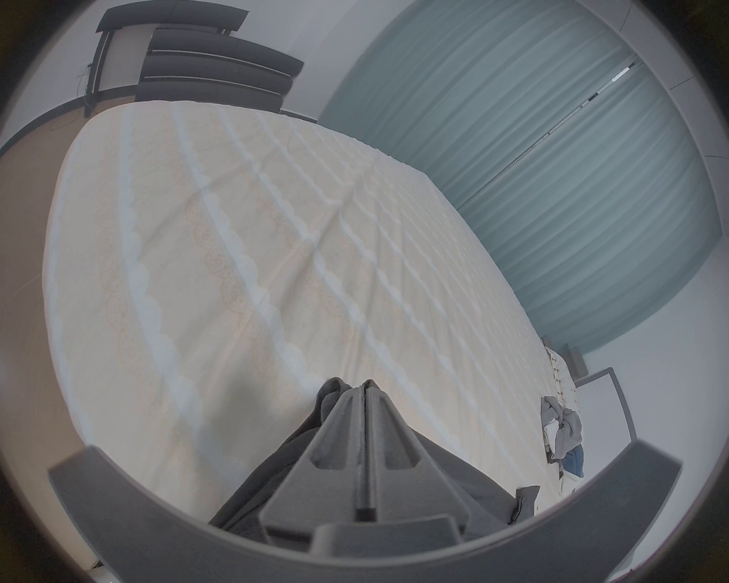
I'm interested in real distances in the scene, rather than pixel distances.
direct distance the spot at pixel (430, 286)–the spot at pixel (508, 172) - 142 cm.
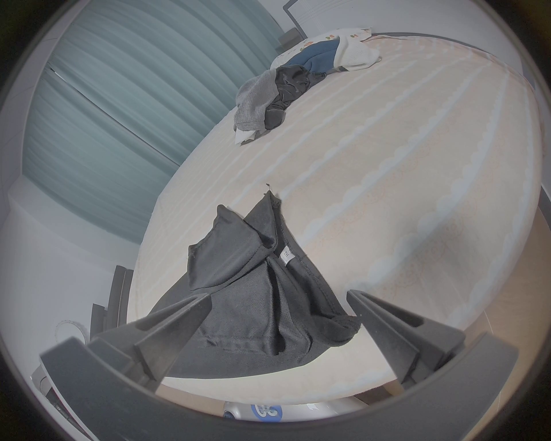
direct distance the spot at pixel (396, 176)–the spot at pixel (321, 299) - 15 cm.
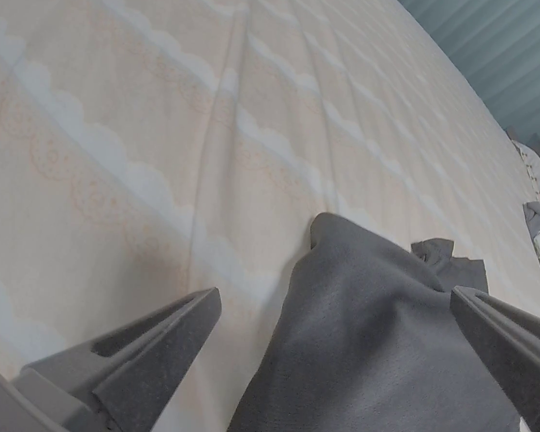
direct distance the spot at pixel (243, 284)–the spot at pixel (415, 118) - 31 cm.
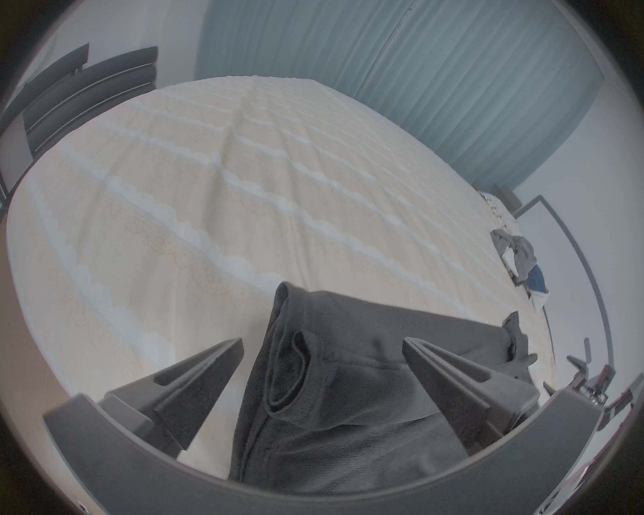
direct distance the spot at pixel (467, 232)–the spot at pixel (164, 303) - 55 cm.
